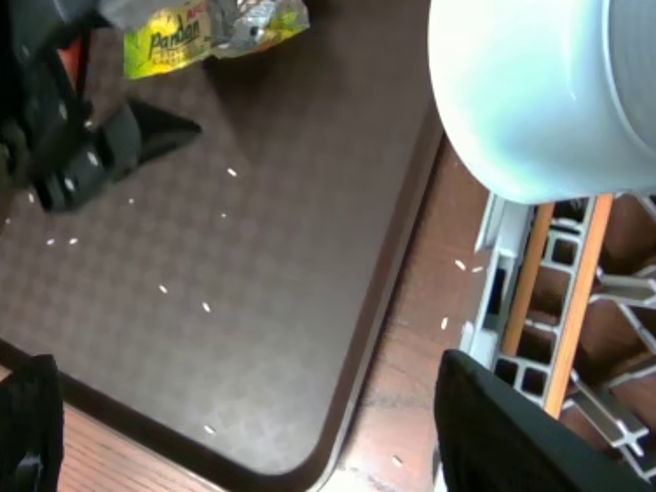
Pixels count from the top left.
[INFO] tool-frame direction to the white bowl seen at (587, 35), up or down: up
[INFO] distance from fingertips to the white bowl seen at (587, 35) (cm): 14
